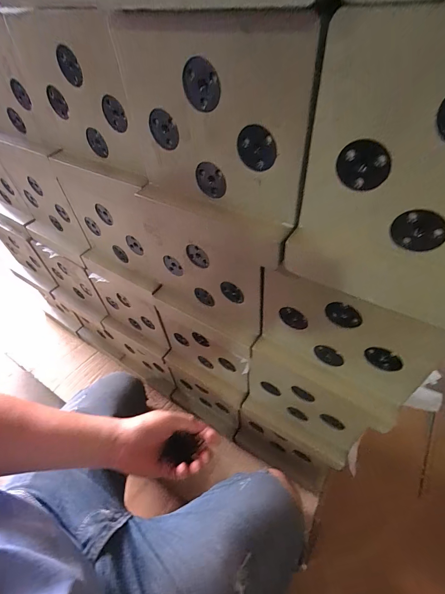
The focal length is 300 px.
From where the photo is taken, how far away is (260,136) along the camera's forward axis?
23.7 cm

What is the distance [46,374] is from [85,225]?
20.67 inches

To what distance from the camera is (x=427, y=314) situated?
0.770ft

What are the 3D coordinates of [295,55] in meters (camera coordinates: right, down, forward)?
(0.044, -0.148, 0.185)

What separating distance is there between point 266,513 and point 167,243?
1.395 ft

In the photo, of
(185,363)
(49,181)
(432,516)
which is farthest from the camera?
(432,516)

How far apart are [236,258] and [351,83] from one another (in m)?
0.18

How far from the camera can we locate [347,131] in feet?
0.67

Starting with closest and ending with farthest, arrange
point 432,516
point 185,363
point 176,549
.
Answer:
point 176,549
point 185,363
point 432,516

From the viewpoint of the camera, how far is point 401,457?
0.76m

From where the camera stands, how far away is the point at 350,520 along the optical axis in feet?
2.35

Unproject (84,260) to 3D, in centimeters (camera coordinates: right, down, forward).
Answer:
(-25.4, -6.8, 55.3)

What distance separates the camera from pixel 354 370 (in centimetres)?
34.8

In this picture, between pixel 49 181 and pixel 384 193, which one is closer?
pixel 384 193

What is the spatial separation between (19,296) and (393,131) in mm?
1484

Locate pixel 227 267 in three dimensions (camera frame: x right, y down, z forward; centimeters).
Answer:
(0.6, -3.6, 35.8)

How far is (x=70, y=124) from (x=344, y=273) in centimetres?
36.9

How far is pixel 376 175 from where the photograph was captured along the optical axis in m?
0.21

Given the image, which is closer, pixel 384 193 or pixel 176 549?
pixel 384 193

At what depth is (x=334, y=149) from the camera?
0.703ft

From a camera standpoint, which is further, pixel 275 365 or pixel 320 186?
pixel 275 365

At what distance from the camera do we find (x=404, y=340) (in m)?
0.29

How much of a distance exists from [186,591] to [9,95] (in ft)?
2.26
